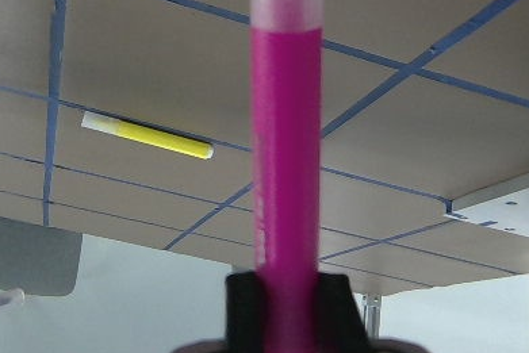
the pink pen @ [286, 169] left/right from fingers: 0.002 m to the left
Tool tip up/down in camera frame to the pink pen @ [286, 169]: up
